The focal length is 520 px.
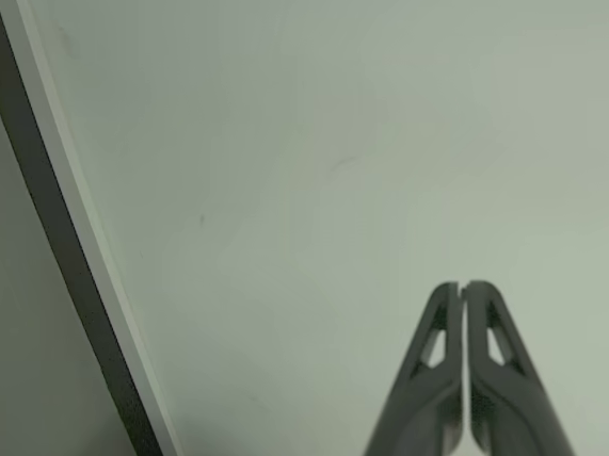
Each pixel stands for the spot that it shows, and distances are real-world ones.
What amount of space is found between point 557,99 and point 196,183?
412 mm

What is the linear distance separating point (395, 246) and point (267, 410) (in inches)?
13.51

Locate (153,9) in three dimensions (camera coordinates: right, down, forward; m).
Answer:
(-0.143, -0.215, 0.574)

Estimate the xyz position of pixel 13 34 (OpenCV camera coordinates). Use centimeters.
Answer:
(-28.5, -19.4, 61.4)

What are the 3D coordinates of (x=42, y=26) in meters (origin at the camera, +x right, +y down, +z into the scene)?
(-0.259, -0.204, 0.615)

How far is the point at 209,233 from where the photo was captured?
676 mm

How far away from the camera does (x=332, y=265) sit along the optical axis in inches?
25.62

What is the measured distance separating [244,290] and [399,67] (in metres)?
0.343

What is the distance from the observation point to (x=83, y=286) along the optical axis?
2.465 ft

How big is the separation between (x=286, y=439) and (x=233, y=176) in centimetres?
42.3

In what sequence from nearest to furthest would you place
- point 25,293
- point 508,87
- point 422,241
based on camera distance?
point 508,87 < point 422,241 < point 25,293

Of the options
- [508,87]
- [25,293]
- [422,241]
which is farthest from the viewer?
[25,293]

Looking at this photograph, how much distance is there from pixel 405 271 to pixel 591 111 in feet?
0.924

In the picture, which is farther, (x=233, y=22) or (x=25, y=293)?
(x=25, y=293)

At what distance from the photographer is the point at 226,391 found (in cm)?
79.2

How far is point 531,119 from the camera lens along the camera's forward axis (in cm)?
51.0

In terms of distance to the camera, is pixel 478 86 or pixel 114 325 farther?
pixel 114 325

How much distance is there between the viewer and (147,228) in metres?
0.695

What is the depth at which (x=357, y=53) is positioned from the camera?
0.534 meters

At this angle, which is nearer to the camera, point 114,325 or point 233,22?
point 233,22

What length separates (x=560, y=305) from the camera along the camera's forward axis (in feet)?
1.938

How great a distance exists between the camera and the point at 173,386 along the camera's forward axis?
0.813m

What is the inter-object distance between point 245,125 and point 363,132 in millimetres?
126
